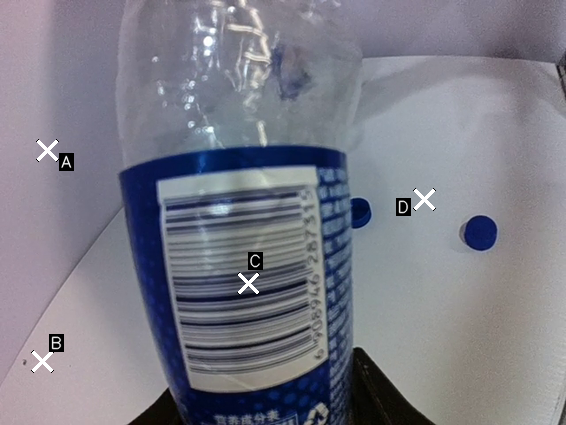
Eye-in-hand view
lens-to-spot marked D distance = 27.7 cm
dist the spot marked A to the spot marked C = 57.9 cm
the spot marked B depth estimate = 35.4 cm
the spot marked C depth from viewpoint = 4.9 cm
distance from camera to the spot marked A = 42.9 cm
